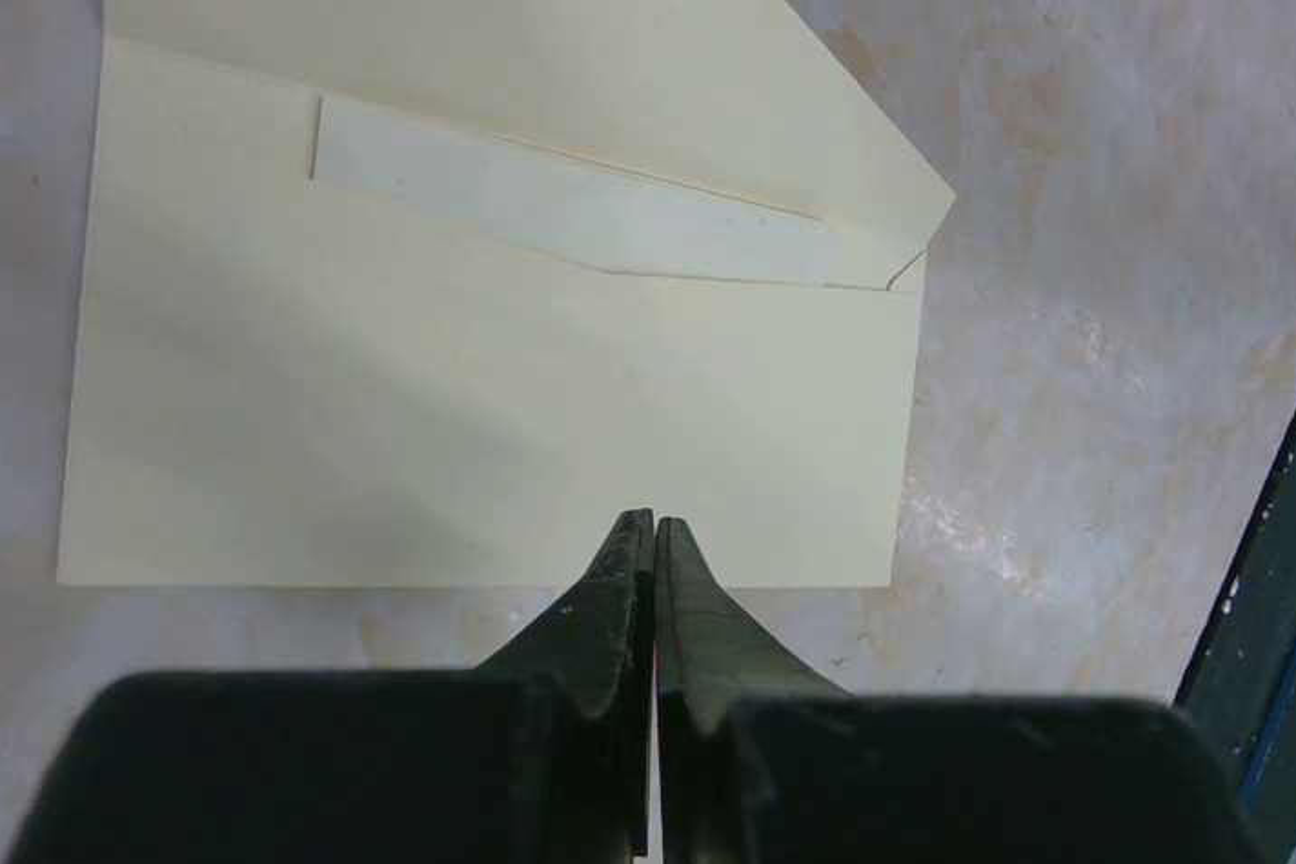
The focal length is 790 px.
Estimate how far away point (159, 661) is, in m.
0.17
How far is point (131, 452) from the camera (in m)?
0.16
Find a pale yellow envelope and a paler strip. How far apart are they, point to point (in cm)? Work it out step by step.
Pale yellow envelope: at (470, 382), depth: about 19.2 cm
Paler strip: at (577, 204), depth: about 20.0 cm
Offset in the image plane: about 5.2 cm
Depth offset = 20.0 - 19.2 = 0.8 cm
Total distance = sqrt(offset in the image plane^2 + depth offset^2) = sqrt(5.2^2 + 0.8^2) = 5.3 cm
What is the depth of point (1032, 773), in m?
0.03
